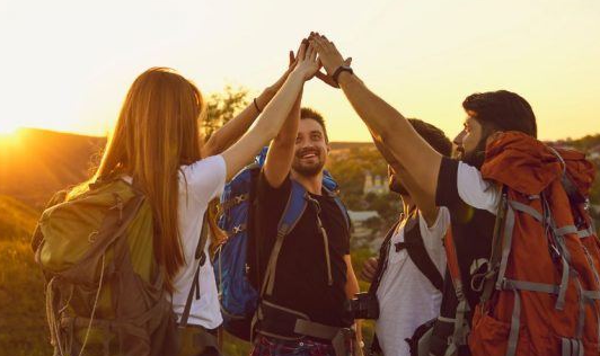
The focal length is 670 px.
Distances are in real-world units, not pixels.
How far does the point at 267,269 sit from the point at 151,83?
1506 millimetres

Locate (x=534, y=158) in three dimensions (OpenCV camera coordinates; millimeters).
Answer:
(912, -77, 2623)

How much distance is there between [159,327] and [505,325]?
1.36m

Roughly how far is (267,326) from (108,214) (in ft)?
5.05

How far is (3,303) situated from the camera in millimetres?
9044

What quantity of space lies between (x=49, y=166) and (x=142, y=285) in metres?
76.5

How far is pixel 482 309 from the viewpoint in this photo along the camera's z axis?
2.65m

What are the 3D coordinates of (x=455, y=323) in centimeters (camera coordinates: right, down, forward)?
(65, 62, 283)

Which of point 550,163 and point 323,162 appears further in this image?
point 323,162

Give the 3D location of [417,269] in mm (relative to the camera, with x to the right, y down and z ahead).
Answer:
(669, 522, 3819)

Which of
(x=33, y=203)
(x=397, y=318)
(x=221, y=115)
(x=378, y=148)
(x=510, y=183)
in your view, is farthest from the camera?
(x=33, y=203)

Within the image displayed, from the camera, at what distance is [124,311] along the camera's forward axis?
2659 millimetres

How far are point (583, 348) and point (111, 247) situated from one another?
6.12 feet

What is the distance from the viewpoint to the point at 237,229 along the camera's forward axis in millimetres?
4064

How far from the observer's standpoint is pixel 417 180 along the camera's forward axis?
2706 mm

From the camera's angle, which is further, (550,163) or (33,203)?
(33,203)

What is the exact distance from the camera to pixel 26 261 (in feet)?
35.5

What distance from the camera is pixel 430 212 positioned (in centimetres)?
298

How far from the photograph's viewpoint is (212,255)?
10.3ft

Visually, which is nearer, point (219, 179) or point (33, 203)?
point (219, 179)

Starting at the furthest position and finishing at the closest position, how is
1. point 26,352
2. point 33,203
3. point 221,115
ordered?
point 33,203
point 221,115
point 26,352

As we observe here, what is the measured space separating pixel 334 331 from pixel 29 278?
726cm

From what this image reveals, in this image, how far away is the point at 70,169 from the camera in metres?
77.9
